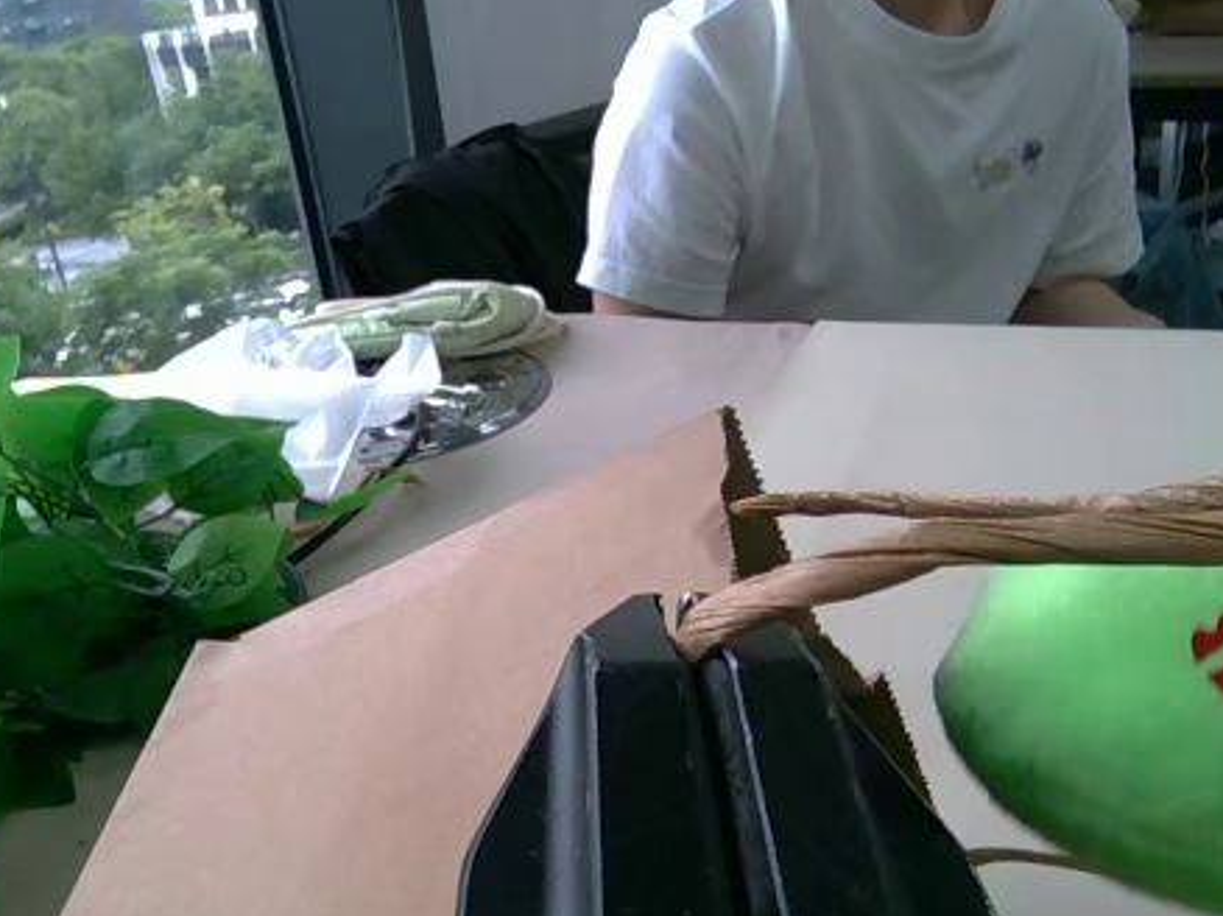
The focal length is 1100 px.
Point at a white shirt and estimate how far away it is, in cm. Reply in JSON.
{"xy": [805, 154], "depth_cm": 83.1}
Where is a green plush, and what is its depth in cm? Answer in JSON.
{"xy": [1210, 733], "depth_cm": 11.4}
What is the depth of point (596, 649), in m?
0.080
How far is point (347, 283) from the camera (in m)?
0.887
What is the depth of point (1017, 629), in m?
0.120
